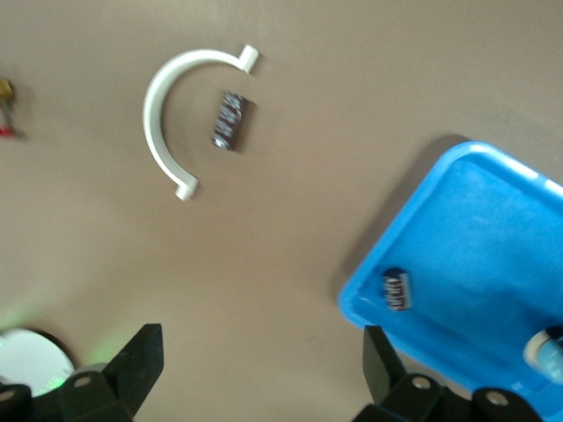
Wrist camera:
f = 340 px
**If the robot's leftward approach in the camera view was meant to end in line with the dark brown electrolytic capacitor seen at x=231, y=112, which error did it make, overshot or stopped short?**
stopped short

**To slide the white curved strip toward the centre of the photo, which side of it should you push on, left or right?**
left

**In the camera image, if the gripper moves a little to the right, is it moving away from or toward the white curved strip?**
away from

**If the gripper and the dark brown electrolytic capacitor were listed in the camera's left-to-right order, would the dark brown electrolytic capacitor come last?**
no

